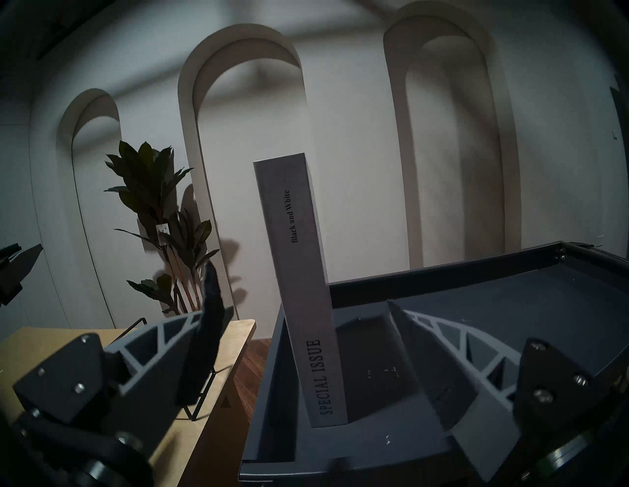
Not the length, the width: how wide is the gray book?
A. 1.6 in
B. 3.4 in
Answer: A.
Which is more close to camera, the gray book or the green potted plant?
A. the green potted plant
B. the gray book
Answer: B.
